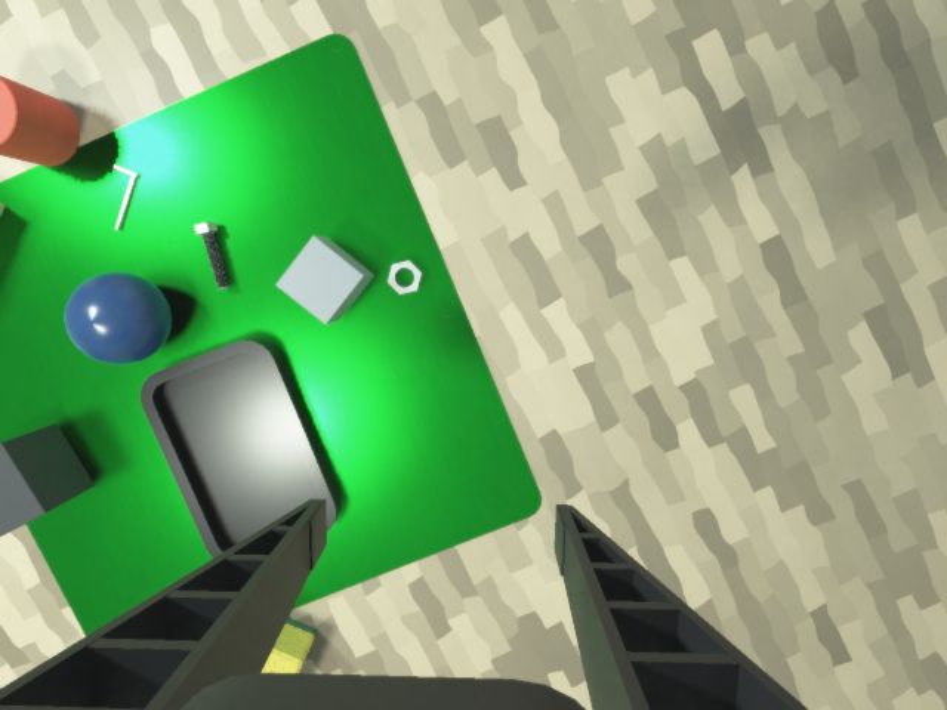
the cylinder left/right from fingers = left by 24.4 cm
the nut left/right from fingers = left by 4.3 cm
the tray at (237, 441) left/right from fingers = left by 15.3 cm
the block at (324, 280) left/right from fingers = left by 8.2 cm
